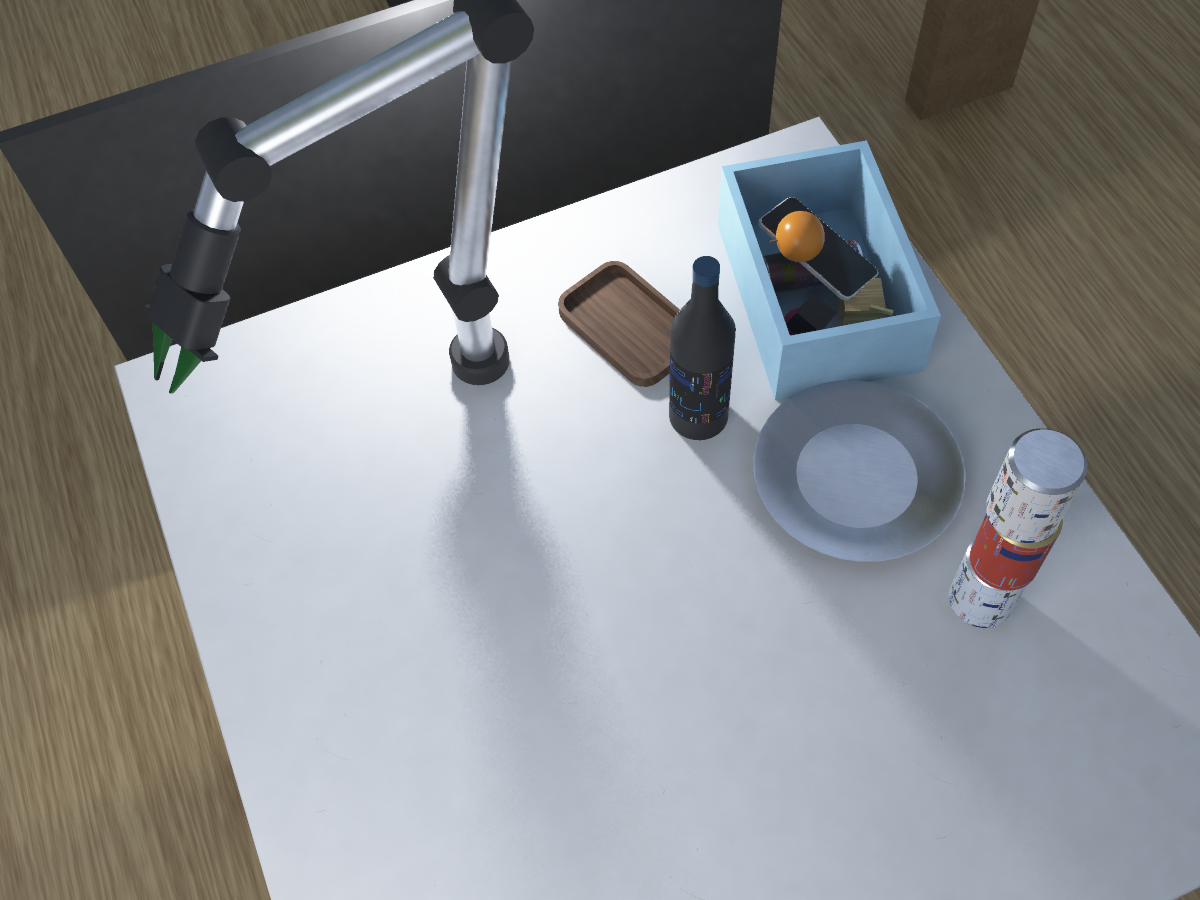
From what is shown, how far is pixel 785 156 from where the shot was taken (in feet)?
5.76

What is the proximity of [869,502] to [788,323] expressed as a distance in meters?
0.25

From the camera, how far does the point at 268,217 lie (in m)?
1.88

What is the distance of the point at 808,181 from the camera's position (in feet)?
5.89

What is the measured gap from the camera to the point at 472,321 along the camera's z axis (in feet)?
5.36

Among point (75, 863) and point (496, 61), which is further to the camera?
point (75, 863)

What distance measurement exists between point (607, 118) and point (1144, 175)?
1.53 meters

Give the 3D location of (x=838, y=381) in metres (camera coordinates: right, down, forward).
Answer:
(0.305, -0.088, 1.686)

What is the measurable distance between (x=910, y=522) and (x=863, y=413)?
6.41 inches

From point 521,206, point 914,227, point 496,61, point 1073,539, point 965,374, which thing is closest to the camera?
point 496,61

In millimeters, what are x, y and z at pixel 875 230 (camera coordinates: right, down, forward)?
(369, -294, 1763)

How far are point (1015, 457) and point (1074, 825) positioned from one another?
434mm

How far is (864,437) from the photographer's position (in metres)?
1.66

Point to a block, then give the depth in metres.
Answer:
(811, 316), 1.649 metres

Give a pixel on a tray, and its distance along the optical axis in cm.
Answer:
(622, 321), 177.1 cm

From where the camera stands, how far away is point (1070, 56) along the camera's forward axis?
123.76 inches

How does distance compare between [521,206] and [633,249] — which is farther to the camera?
[521,206]

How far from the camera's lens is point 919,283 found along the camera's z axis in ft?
5.38

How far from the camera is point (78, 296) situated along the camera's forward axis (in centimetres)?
287.4
